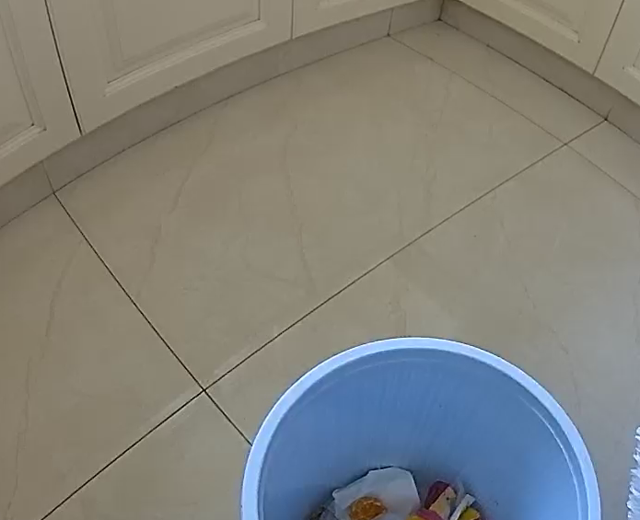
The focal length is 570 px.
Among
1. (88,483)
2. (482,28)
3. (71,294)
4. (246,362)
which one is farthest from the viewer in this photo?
(482,28)

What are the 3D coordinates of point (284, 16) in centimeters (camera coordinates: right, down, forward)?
(-7.7, -45.1, 98.0)

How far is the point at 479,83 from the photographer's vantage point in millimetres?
1109

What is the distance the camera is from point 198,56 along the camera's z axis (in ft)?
2.998

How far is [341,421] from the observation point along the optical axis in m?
0.453

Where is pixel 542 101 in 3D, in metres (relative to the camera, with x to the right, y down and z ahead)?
(0.442, -0.344, 1.084)

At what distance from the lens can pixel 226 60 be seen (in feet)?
3.157

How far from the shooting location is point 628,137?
103.1 cm

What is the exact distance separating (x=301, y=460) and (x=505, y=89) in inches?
36.40

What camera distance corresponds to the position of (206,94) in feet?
3.253

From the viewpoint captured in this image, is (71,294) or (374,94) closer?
(71,294)

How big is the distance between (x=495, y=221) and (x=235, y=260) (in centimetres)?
39.7

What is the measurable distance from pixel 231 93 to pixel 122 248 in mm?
389

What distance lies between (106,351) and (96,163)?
1.214 ft

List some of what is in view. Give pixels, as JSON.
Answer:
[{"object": "blue bin", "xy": [278, 513]}]

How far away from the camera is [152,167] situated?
913mm

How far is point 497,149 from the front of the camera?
966 mm

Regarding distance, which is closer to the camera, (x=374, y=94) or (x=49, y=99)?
(x=49, y=99)
